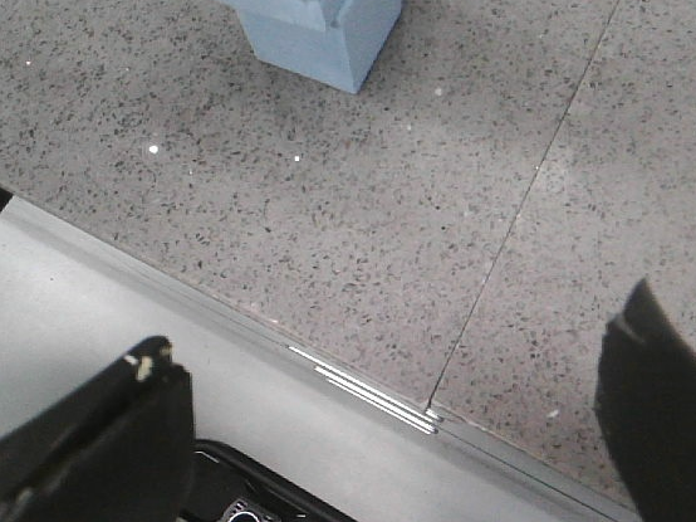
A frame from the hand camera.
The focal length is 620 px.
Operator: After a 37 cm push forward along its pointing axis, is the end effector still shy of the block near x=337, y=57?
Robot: No.
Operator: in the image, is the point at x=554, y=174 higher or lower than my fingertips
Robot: Higher.
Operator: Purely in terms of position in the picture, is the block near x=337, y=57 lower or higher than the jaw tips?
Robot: Higher.
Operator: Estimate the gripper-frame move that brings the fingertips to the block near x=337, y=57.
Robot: Left 0.02 m; up 0.03 m; forward 0.20 m.
